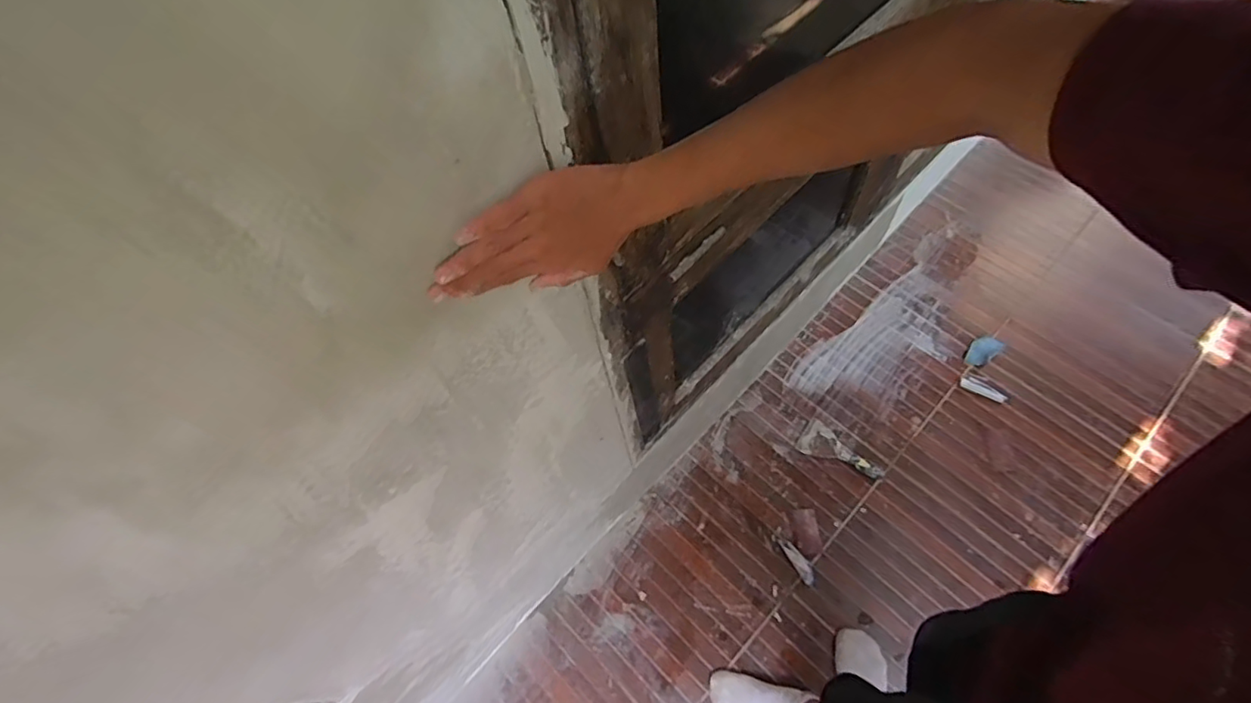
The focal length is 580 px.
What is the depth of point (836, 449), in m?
1.419
